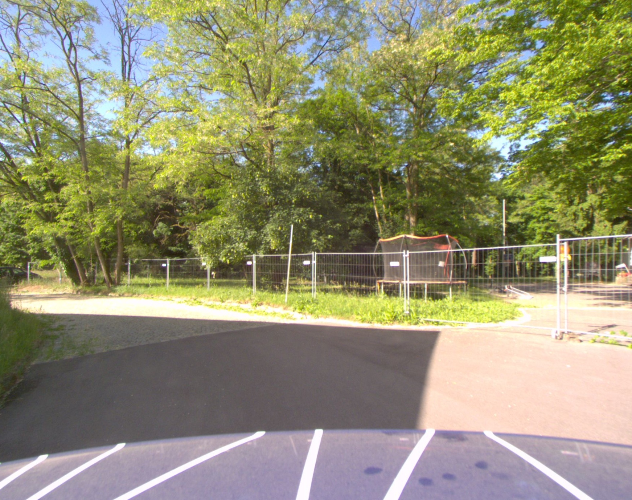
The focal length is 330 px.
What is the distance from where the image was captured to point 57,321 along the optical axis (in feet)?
33.9

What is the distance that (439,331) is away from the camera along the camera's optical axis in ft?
27.4

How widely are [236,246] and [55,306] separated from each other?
8.08 m

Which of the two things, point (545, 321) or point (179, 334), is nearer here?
point (179, 334)

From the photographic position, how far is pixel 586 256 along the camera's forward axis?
1275 inches

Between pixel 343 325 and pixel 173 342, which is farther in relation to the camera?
pixel 343 325

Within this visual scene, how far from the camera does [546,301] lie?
1753 cm

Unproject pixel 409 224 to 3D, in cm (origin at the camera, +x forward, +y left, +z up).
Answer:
(2413, -685, 183)

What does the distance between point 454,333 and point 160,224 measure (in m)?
43.0

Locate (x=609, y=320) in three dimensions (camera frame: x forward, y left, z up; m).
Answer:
(9.86, -8.93, -2.15)

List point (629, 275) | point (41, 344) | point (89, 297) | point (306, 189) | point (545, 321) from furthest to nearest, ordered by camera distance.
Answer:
point (629, 275), point (89, 297), point (306, 189), point (545, 321), point (41, 344)

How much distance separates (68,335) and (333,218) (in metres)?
11.1

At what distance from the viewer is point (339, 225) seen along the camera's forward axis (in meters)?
15.1

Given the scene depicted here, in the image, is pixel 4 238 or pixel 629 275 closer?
pixel 629 275

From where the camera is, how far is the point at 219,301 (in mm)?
14166

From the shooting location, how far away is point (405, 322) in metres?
8.62

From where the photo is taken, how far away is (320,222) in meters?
15.4

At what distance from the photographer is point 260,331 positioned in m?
8.19

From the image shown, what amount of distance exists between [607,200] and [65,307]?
23.0 m

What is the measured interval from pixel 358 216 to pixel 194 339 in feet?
91.3

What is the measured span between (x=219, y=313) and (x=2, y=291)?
569 cm

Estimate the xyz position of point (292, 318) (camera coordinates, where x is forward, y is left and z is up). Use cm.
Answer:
(1061, 76, -223)

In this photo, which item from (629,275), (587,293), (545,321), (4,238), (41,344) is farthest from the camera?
(4,238)
